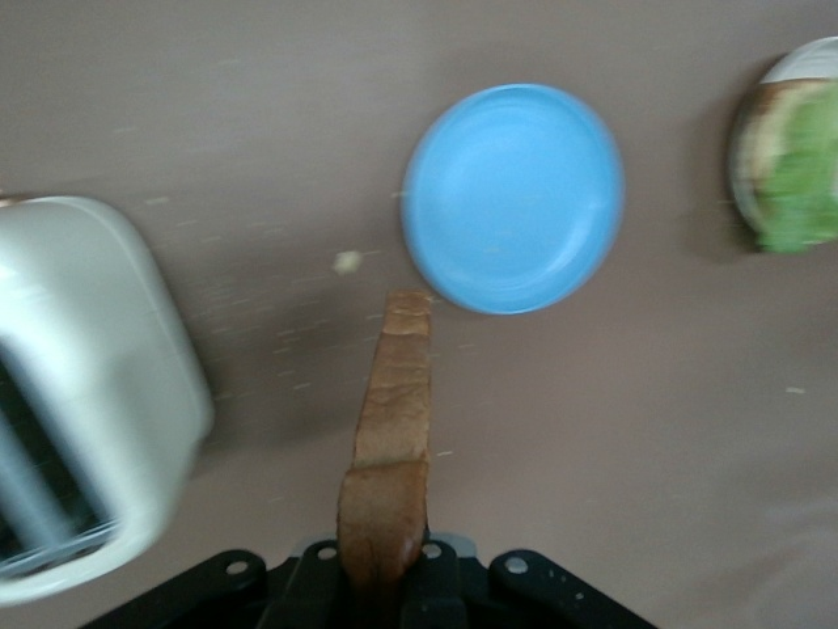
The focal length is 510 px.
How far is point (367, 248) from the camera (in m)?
0.45
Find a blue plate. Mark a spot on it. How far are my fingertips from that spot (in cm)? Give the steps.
Where the fingertips would meet: pixel (391, 511), depth: about 16.4 cm
Blue plate: pixel (513, 199), depth: about 46.2 cm
Forward = object depth - fingertip depth = 46.2 - 16.4 = 29.8 cm
Right of the fingertips: about 9.3 cm
Down from the fingertips: about -17.2 cm
Distance = sqrt(forward^2 + right^2 + down^2) = sqrt(29.8^2 + 9.3^2 + (-17.2)^2) = 35.6 cm
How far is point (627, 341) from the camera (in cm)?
54.7
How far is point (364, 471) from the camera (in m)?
0.12
